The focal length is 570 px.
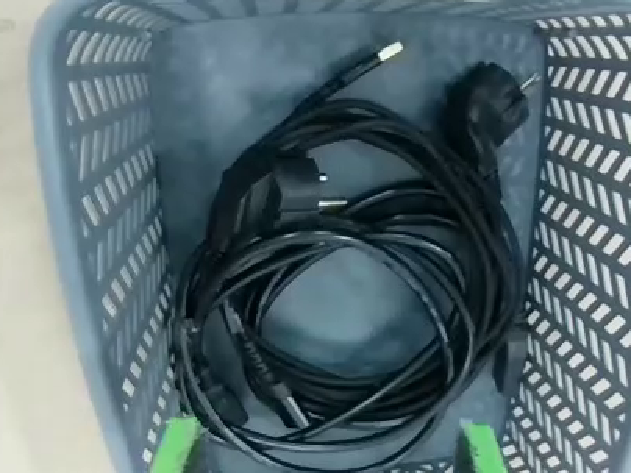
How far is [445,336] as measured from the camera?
0.961 ft

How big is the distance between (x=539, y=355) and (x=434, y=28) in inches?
7.75

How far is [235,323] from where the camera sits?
0.980 feet

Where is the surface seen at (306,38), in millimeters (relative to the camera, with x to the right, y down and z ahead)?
(-6, -101, 278)

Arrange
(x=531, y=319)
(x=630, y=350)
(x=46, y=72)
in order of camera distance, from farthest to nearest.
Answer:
(x=531, y=319) → (x=630, y=350) → (x=46, y=72)

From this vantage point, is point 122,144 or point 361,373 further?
point 361,373

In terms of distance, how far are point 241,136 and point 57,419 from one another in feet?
0.810

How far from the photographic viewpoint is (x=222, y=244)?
0.913 feet

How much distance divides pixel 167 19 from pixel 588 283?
0.800 feet

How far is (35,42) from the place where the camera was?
164 millimetres

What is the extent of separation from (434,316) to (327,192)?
8.6cm

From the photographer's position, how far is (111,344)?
0.215 m

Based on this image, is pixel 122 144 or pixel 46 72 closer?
pixel 46 72

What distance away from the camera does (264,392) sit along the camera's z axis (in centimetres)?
31.3

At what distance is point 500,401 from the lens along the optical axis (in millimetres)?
348

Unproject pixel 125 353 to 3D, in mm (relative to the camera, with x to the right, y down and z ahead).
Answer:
(-82, 48, 231)

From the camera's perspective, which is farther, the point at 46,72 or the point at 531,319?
the point at 531,319

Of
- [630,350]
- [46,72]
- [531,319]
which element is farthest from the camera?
[531,319]

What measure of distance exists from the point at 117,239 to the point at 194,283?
0.063 metres

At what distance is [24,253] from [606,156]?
340 millimetres

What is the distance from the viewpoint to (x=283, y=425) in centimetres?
34.2

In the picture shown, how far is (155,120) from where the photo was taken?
29.6 centimetres

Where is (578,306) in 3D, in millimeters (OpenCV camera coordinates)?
(138, 35, 276)
